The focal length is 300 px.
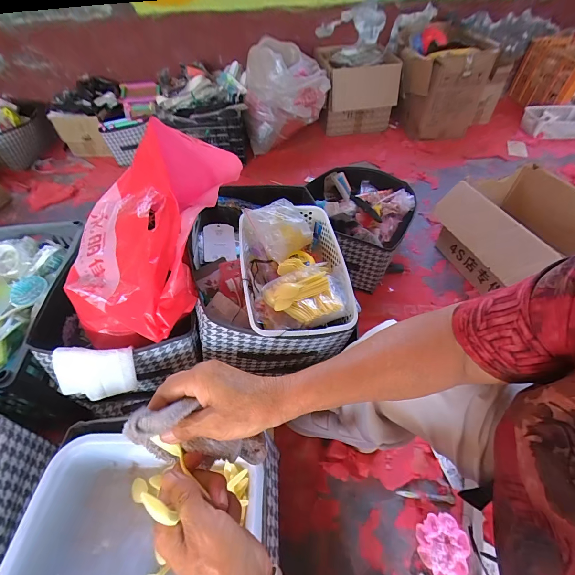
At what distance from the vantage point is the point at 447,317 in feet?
1.014

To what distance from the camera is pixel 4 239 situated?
809 mm

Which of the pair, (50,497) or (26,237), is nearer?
(50,497)

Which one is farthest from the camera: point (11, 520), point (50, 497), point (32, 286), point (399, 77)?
point (399, 77)

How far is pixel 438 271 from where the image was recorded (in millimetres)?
1037

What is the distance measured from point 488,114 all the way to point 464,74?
48.8 centimetres

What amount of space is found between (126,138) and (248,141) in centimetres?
55.4

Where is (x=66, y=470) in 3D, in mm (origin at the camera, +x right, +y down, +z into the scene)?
(-314, 260, 430)

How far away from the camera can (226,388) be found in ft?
0.829

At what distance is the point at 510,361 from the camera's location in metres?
0.249

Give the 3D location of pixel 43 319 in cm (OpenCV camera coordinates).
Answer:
(-47.5, 6.3, 58.8)

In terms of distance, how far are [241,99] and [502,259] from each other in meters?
1.213

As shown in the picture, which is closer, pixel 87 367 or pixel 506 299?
pixel 506 299

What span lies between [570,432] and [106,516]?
55.3 cm

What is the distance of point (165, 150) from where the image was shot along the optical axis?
1.699ft

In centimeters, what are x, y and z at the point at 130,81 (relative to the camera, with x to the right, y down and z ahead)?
(-80.4, -105.4, 154.8)

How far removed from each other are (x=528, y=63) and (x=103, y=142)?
8.818 feet

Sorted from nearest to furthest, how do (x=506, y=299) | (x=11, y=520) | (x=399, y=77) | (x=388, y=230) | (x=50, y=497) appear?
(x=506, y=299) < (x=50, y=497) < (x=11, y=520) < (x=388, y=230) < (x=399, y=77)

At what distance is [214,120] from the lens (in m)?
1.296

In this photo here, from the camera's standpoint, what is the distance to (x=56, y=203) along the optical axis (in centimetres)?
127.8

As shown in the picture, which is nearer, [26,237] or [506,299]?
[506,299]

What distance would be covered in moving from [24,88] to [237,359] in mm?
1987

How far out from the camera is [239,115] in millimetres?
1284
